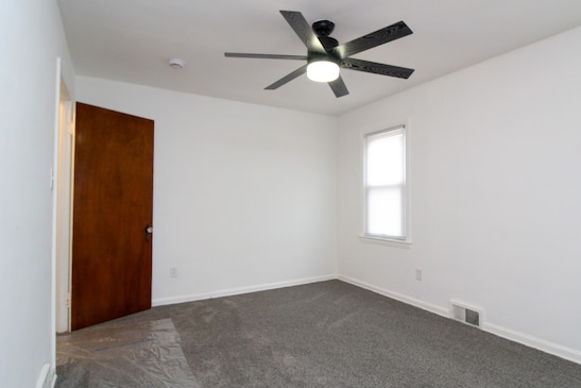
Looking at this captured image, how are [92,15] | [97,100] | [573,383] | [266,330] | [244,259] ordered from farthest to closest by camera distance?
[244,259] > [97,100] > [266,330] > [92,15] > [573,383]

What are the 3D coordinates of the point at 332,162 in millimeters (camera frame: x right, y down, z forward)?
(688, -506, 5207)

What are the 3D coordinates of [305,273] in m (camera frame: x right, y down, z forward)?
(0.23, 1.21, 4.90)

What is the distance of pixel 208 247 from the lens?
4.22 m

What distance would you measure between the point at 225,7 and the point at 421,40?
160 centimetres

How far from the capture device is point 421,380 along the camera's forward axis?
2183 millimetres

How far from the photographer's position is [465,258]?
3231mm

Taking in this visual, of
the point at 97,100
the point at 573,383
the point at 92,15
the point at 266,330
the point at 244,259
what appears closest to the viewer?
the point at 573,383

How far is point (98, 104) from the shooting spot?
12.2 ft

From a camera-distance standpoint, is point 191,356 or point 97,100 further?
point 97,100

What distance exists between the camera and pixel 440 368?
7.64 feet

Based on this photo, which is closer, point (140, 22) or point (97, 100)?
point (140, 22)

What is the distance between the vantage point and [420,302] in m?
3.68

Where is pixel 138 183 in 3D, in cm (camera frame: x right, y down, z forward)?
(-168, -11, 369)

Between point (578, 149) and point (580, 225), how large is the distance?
0.60 m

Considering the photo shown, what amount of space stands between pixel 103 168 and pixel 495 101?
12.9 ft

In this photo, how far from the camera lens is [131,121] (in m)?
3.65

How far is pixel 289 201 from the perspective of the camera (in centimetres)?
483

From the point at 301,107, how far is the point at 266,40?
200 centimetres

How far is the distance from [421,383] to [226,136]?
3.51 metres

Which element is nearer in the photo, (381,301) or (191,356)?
(191,356)

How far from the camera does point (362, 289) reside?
4467 mm

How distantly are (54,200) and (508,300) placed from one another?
12.3 ft
